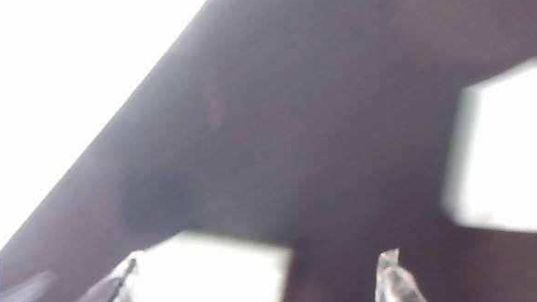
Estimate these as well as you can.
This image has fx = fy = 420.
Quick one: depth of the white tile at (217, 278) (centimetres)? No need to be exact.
about 16 cm

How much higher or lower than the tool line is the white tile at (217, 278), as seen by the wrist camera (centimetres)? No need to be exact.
6 cm down

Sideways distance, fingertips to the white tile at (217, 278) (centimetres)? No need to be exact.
2 cm left

